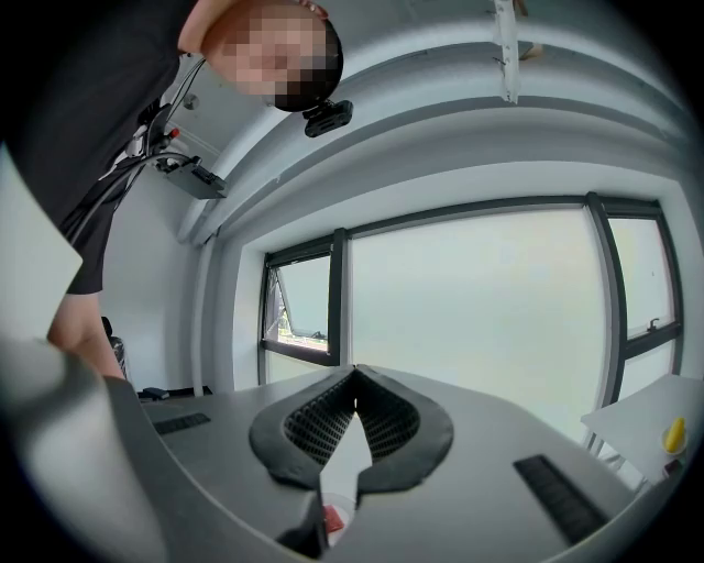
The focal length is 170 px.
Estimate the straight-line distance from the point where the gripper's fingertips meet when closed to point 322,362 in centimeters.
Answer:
105.0

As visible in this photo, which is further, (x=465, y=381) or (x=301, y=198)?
(x=301, y=198)

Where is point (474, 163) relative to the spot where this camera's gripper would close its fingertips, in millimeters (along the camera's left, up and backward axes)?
(-493, 526, -394)

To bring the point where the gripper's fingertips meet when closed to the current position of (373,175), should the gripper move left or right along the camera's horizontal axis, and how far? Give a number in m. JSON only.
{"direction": "right", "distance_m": 0.102}

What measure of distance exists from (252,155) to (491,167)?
119.4 cm

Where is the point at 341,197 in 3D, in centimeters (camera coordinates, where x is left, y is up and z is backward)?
(6.6, 43.3, -81.4)

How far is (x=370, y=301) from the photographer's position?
1.017 meters

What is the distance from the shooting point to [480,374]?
25.55 inches

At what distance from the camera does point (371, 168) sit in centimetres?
74.9

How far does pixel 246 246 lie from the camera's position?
4.443 feet

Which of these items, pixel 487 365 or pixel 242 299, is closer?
pixel 487 365

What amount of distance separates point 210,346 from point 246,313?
879 millimetres

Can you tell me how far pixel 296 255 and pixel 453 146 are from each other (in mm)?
1284

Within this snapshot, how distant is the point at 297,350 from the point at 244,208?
4.140ft

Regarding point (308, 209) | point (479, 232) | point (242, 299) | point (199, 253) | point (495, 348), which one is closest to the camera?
point (495, 348)

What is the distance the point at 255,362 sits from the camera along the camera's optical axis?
1.316m

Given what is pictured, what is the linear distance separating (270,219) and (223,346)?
4.163 ft

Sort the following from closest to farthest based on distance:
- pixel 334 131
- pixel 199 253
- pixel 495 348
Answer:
1. pixel 334 131
2. pixel 495 348
3. pixel 199 253

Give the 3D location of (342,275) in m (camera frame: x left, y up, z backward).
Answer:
(0.073, 0.031, -1.055)

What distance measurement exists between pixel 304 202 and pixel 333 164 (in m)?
0.297

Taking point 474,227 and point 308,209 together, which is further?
point 308,209

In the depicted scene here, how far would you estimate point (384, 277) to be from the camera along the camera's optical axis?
39.09 inches

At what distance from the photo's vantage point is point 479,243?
749mm

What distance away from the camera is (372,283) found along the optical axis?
102.8 cm

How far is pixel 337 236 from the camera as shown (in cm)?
112.6

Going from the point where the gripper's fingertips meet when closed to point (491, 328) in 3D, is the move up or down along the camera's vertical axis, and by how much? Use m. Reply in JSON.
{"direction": "down", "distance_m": 0.183}

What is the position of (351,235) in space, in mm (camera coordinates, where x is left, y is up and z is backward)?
(19, 307, -1125)
